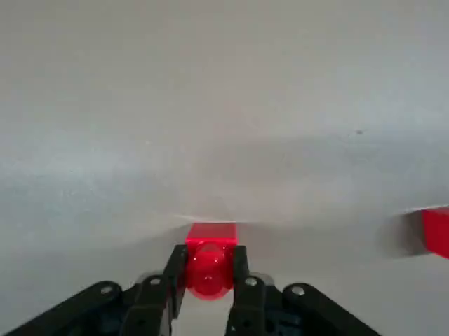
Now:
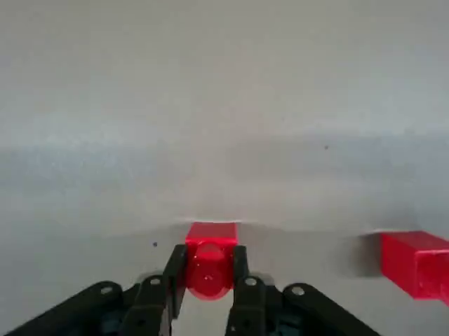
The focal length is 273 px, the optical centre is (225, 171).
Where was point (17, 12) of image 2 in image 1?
[49, 34]
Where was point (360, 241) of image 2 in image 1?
[402, 223]
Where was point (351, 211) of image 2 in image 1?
[390, 194]
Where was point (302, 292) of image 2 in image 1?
on the gripper
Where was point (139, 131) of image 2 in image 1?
[177, 137]
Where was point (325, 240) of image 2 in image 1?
[368, 225]
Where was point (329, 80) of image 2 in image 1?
[355, 72]
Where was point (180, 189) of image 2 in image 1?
[222, 190]
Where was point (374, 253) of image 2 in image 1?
[417, 234]
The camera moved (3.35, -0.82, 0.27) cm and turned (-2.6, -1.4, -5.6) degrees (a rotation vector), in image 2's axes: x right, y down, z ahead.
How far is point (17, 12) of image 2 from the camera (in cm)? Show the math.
Same point in image 1: (49, 34)
Lens distortion: small
With the camera's turn undone = (49, 34) rotated by (2.6, 1.4, 5.6) degrees = (69, 4)
Disparity in x = 69 - 17 = 52 px
Pixels from centre = 69 - 225 = -156 px
Depth = (focal length * move right - pixels from centre * move ahead) / disparity = (273 * 3.35 - (-156) * 0.27) / 52 = (914.55 - (-42.12)) / 52 = 956.67 / 52 = 18.4 cm
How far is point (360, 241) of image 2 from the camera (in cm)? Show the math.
Same point in image 1: (402, 223)
Lens distortion: small
With the camera's turn undone = (402, 223) rotated by (2.6, 1.4, 5.6) degrees = (405, 228)
Disparity in x = 405 - 360 = 45 px
Pixels from centre = 405 - 225 = 180 px
Depth = (focal length * move right - pixels from centre * move ahead) / disparity = (273 * 3.35 - 180 * 0.27) / 45 = (914.55 - 48.6) / 45 = 865.95 / 45 = 19.2 cm
